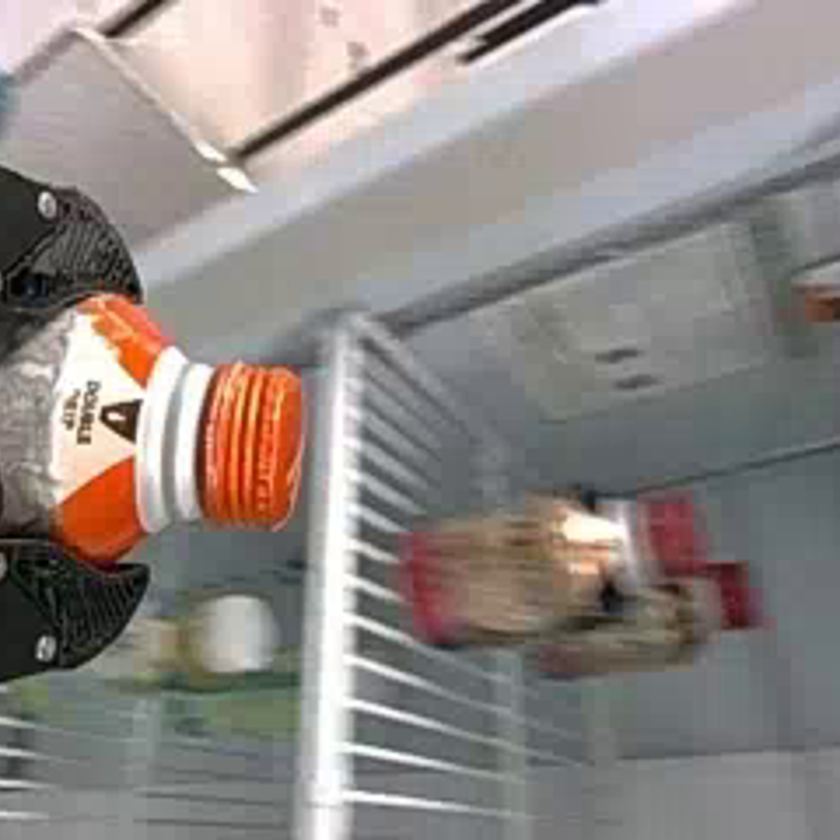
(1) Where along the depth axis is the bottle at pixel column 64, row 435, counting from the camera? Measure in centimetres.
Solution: 14.8 cm
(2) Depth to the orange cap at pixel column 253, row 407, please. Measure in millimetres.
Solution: 171 mm
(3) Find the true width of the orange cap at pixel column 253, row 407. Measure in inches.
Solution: 0.8 in
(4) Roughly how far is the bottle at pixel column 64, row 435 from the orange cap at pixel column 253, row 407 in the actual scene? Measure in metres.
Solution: 0.041 m
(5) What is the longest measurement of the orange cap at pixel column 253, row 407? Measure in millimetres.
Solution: 36 mm
